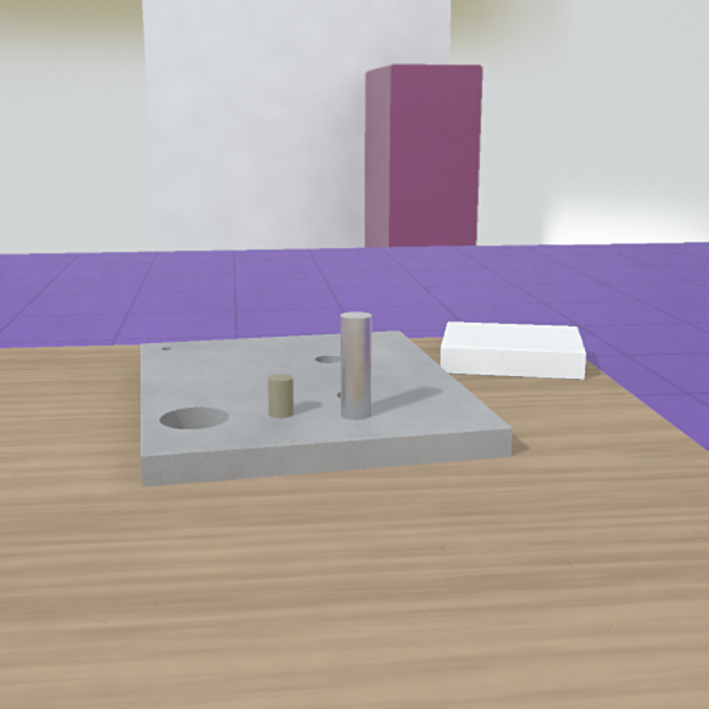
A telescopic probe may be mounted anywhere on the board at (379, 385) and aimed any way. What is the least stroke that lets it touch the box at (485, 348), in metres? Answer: 0.007
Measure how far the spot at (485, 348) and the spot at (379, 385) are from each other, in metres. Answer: 0.064
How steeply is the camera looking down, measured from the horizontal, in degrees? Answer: 15
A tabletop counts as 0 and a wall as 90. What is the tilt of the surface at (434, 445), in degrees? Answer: 90
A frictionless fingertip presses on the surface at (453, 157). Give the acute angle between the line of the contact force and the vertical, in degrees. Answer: 90
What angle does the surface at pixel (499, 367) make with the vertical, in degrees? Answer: 0
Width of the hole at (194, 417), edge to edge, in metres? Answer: 0.022
